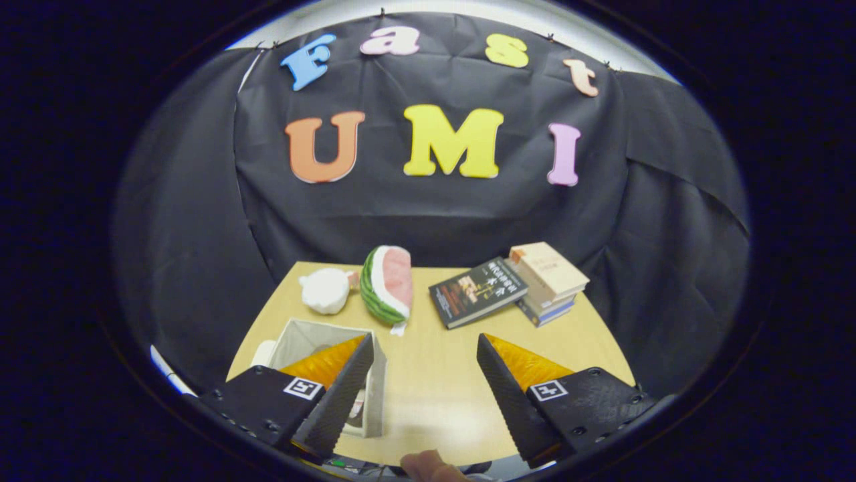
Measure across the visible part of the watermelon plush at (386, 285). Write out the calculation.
True size ≈ 14.3 cm
Endpoints: (360, 285), (412, 285)
Size in the image = 412 - 360 = 52 px
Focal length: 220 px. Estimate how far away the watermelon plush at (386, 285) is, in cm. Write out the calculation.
Distance = focal length · true size / size in the image = 220 · 14.3 / 52 = 60.5 cm
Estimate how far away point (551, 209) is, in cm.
81.4
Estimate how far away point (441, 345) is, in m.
0.50
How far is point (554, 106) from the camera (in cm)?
60.3
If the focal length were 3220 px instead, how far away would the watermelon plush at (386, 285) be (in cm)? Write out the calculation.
Distance = focal length · true size / size in the image = 3220 · 14.3 / 52 = 885.5 cm
